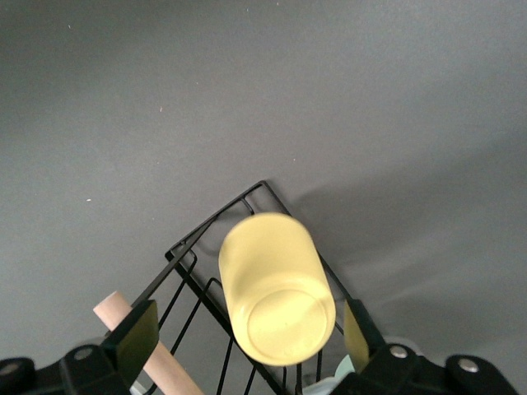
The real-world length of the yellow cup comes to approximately ten centimetres.
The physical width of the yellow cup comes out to six centimetres.
